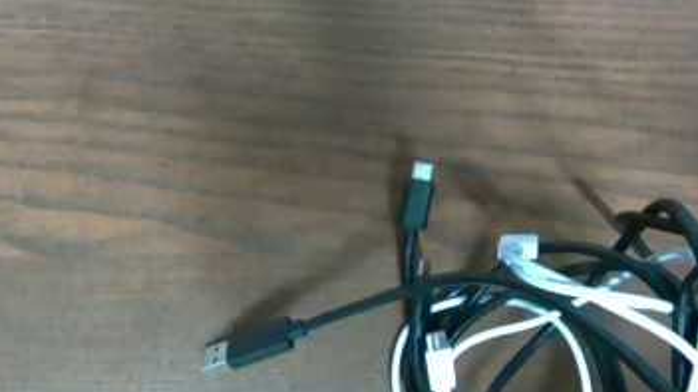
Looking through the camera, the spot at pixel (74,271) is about 262 millimeters away.
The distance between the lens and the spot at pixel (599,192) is 302 millimeters.
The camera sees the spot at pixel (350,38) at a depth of 305 millimeters.
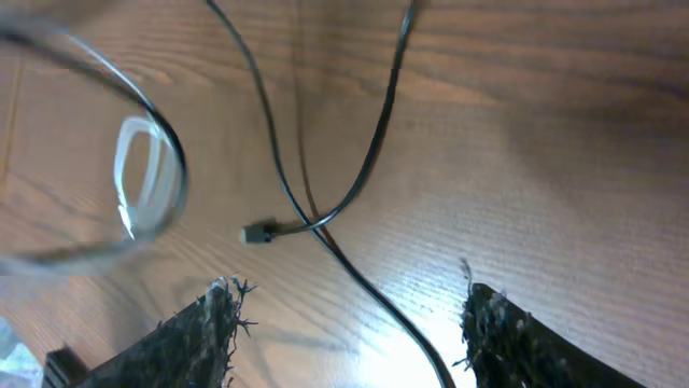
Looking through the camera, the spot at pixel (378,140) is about 247 millimeters away.
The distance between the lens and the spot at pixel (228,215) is 326 millimeters.
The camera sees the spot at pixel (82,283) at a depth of 478 millimeters.
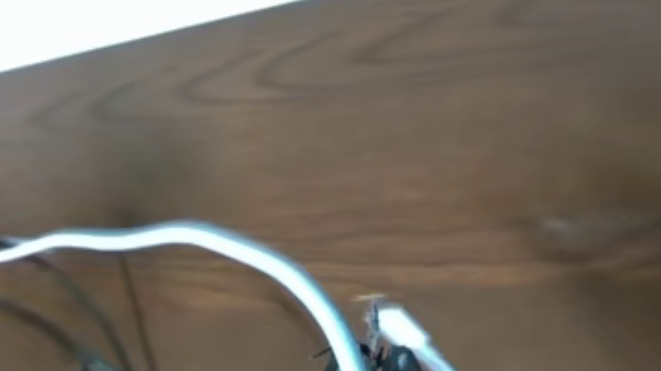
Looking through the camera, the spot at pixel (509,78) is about 490 millimeters away.
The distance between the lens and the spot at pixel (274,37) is 630 millimeters.
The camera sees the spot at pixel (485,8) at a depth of 543 millimeters.
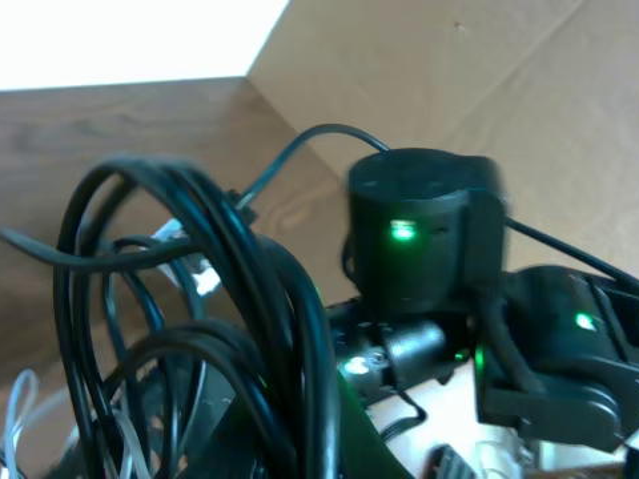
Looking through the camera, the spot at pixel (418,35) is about 763 millimeters away.
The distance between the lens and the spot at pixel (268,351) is 80 millimeters.
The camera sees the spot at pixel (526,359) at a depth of 197 millimeters.
